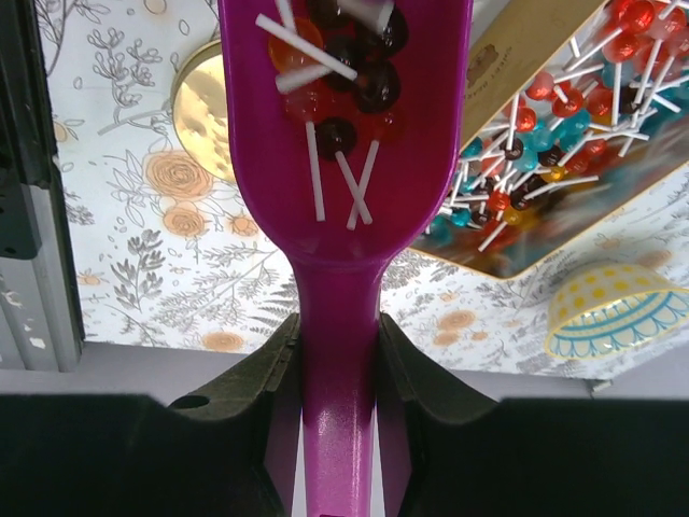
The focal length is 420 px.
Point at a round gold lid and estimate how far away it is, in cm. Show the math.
Location: (199, 101)
Opposite edges: (194, 53), (205, 170)
Apparent size = √((205 - 194)² + (170 - 53)²) = 118 px
True size ≈ 6.1 cm
Depth = focal length · true size / apparent size = 420 · 6.1 / 118 = 21.7 cm
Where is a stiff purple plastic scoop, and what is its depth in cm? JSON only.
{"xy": [338, 263], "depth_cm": 11.1}
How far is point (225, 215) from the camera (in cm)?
28.3
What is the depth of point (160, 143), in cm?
23.4
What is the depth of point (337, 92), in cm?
10.9
